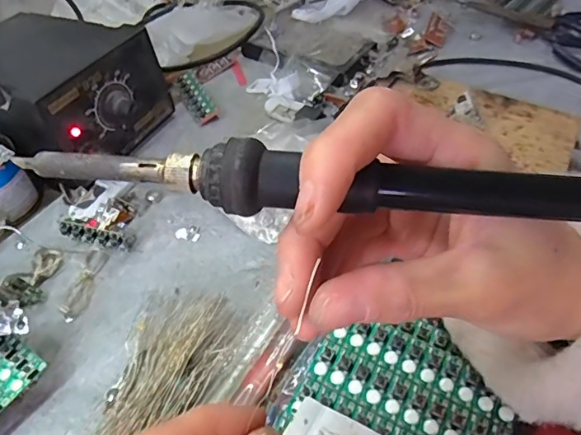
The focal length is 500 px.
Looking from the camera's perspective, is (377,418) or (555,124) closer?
(377,418)

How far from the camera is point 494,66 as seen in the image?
1.573 ft

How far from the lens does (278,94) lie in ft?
1.46

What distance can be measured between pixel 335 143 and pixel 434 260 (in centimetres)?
4.8

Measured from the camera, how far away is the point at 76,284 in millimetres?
327

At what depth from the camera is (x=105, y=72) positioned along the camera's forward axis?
366 millimetres

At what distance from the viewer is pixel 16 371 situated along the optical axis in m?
0.27

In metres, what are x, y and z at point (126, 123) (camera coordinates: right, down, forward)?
(-0.130, -0.076, 0.401)

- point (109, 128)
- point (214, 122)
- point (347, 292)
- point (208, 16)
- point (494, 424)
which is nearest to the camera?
point (347, 292)

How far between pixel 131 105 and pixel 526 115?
0.29 metres

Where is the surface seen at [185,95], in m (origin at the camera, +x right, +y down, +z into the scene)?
(-0.095, -0.111, 0.453)

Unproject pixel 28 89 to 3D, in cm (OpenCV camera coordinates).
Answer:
(-17.1, -8.5, 33.1)

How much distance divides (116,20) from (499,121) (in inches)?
17.53

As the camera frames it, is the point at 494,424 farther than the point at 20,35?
No

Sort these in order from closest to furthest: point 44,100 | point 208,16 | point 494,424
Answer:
point 494,424 → point 44,100 → point 208,16

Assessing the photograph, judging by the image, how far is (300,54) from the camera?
476 mm

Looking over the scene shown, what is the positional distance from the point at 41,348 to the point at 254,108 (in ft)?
0.83

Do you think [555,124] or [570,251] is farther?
[555,124]

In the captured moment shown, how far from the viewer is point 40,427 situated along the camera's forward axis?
0.899 ft

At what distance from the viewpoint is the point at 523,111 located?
36.7 centimetres

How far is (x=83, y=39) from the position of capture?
37.5 centimetres

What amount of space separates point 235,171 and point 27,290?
0.766 feet

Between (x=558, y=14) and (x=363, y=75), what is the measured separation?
239mm
